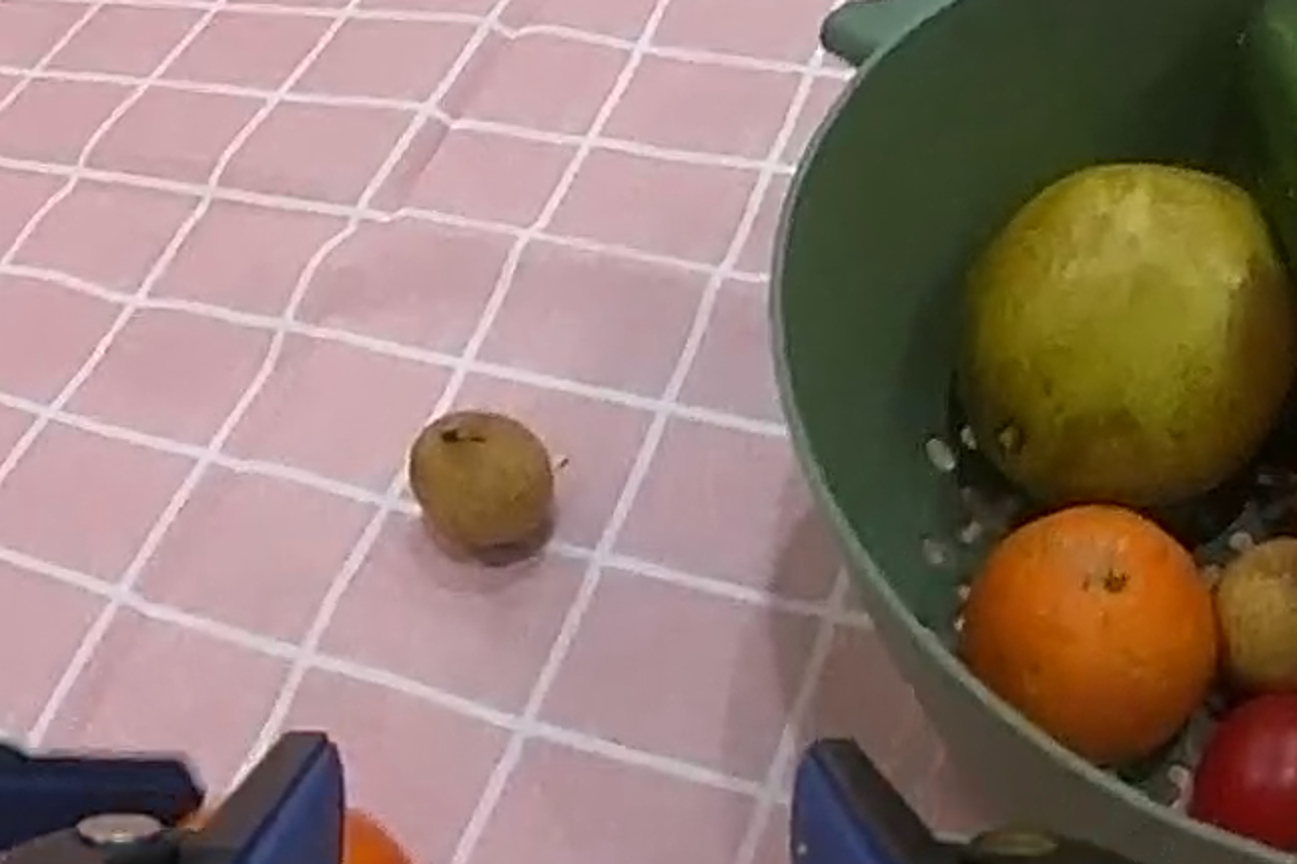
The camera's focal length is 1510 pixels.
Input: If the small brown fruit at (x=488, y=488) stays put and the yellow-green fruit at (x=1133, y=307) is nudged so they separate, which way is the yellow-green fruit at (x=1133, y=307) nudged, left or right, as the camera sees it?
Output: right
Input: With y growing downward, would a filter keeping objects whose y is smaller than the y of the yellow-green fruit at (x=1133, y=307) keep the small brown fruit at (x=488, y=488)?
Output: no
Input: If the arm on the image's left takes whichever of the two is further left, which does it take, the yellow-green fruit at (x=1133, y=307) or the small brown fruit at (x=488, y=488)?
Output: the small brown fruit
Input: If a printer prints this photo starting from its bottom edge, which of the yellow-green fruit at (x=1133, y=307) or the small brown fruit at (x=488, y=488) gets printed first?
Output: the small brown fruit
